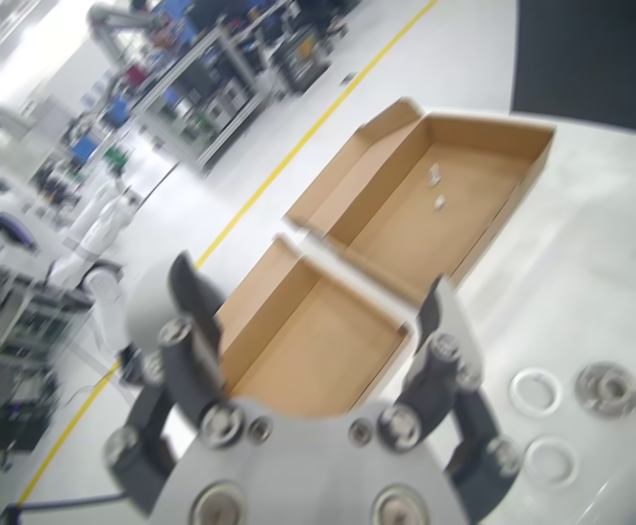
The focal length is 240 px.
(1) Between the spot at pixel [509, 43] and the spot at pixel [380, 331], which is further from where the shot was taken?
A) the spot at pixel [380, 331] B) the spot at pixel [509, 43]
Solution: B) the spot at pixel [509, 43]
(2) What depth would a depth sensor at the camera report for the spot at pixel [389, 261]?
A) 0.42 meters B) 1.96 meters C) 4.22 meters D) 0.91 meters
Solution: A) 0.42 meters
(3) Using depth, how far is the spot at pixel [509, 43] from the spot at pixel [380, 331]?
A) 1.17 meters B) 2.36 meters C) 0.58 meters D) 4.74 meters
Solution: B) 2.36 meters
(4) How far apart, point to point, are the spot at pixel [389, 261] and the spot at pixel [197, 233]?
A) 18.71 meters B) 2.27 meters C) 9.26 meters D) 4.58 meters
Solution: B) 2.27 meters
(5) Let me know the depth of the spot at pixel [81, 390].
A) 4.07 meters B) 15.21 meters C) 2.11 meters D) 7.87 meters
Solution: C) 2.11 meters
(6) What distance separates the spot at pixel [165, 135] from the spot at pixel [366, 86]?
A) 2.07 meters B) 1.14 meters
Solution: A) 2.07 meters
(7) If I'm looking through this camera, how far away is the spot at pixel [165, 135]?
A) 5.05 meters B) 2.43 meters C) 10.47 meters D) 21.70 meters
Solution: B) 2.43 meters
